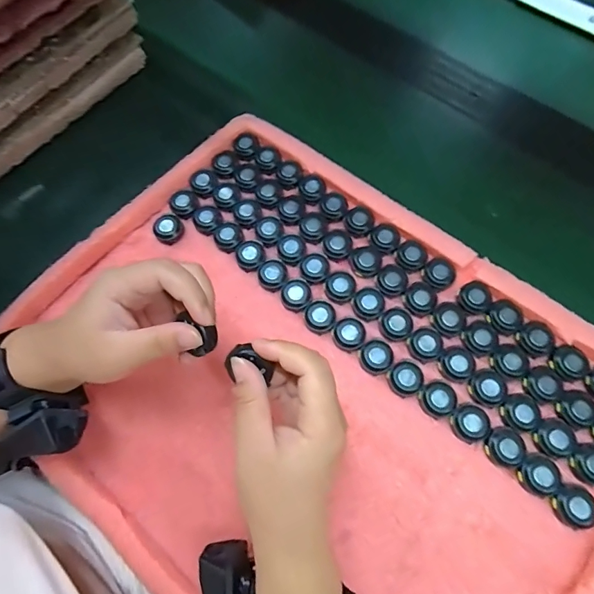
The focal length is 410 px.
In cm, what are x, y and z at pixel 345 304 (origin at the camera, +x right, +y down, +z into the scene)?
(4.5, 0.7, 38.1)

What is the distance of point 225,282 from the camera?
394 millimetres

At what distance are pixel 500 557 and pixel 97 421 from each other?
340 millimetres

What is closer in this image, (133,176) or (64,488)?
(64,488)

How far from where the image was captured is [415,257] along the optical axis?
0.381 m

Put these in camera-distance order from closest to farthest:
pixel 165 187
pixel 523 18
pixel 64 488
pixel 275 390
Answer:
1. pixel 275 390
2. pixel 64 488
3. pixel 165 187
4. pixel 523 18

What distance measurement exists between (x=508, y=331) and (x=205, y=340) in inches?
10.42

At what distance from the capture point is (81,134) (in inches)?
19.54

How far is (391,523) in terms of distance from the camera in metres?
0.315

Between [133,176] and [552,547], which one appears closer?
[552,547]

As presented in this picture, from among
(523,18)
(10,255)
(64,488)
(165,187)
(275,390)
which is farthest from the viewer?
(523,18)

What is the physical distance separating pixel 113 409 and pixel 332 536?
8.37 inches

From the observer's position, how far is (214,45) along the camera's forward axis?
640 millimetres

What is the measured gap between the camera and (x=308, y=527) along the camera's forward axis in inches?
9.43

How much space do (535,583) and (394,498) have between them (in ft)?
0.363

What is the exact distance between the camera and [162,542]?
31.0 centimetres

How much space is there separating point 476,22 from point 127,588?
2.739 ft

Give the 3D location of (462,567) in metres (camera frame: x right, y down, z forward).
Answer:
(0.123, 0.201, 0.303)

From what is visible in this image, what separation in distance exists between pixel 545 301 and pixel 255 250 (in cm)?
27.0

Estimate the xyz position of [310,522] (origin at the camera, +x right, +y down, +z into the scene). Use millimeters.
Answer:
(8, 133, 240)

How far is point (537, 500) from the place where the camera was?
12.40 inches

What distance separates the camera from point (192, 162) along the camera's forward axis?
43.0cm

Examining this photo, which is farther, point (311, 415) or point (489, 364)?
point (489, 364)
